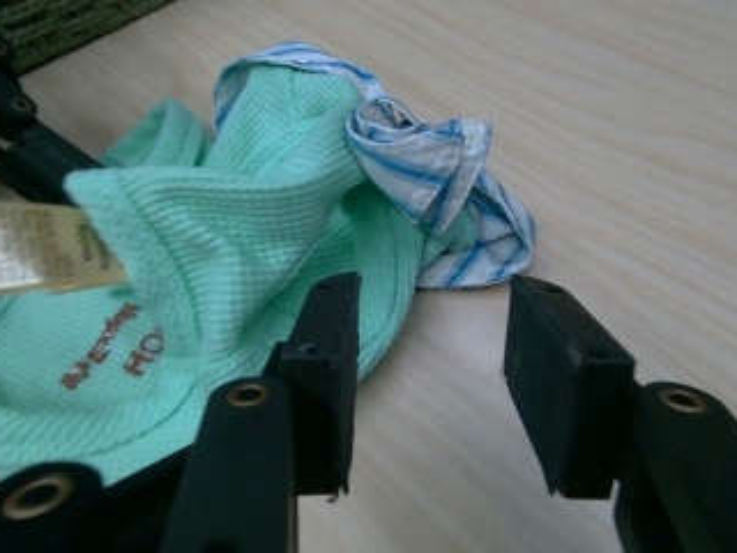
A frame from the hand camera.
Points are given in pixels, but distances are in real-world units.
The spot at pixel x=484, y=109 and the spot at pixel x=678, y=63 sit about 94 mm from each other.
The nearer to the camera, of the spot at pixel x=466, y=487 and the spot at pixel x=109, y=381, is the spot at pixel x=466, y=487.
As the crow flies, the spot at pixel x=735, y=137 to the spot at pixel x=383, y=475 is 191 mm.
